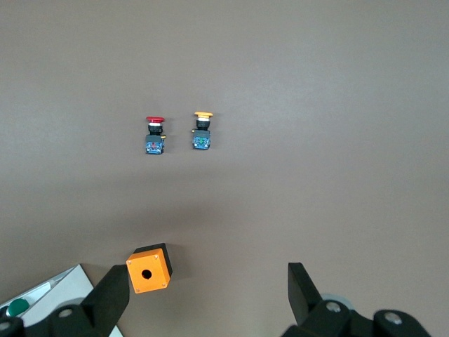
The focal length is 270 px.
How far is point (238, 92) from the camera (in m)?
0.581
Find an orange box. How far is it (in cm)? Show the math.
Pixel: (148, 268)
Opposite edges: (144, 250), (153, 290)
Size in pixels = √((153 − 144)² + (290 − 250)²) = 41 px
Physical size ≈ 8.6 cm
Distance = focal length × physical size ÷ size in pixels = 270 × 8.6 ÷ 41 = 56.6 cm
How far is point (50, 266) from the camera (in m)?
0.637
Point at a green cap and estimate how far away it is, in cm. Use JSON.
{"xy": [15, 306], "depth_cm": 53.4}
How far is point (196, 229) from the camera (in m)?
0.624
